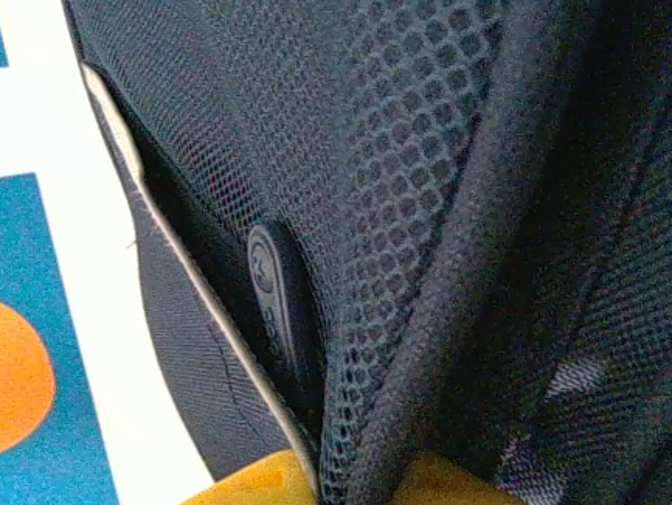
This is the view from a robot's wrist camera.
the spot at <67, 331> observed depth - 63 centimetres.
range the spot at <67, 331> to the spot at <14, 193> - 15 centimetres.
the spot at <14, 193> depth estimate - 62 centimetres.
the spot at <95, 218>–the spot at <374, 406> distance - 63 centimetres.
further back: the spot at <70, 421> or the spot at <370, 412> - The spot at <70, 421>.
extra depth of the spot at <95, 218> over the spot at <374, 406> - 58 centimetres.
